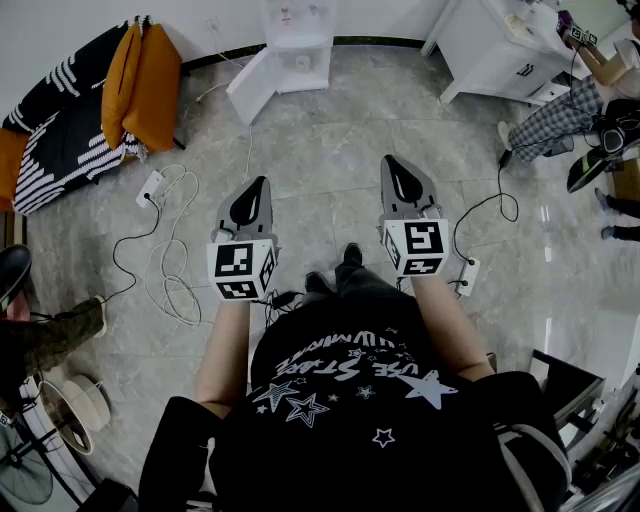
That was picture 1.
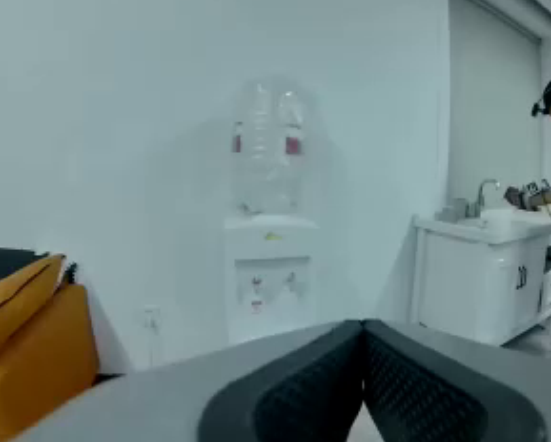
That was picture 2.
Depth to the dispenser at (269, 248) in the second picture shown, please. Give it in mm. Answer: It's 924 millimeters away.
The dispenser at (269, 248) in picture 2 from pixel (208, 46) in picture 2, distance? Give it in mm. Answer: Best guess: 897 millimeters.
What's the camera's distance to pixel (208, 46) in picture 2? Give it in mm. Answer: It's 1135 millimeters away.
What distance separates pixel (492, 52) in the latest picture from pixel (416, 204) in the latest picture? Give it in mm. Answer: 1638 millimeters or so.
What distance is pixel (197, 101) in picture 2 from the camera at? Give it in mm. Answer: The camera is 1165 millimeters from pixel (197, 101) in picture 2.
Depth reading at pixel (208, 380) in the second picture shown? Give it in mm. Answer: I'd estimate 79 millimeters.
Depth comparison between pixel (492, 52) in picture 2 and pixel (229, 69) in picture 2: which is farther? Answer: pixel (492, 52) in picture 2
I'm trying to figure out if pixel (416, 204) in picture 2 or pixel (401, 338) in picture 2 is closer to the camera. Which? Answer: pixel (401, 338) in picture 2
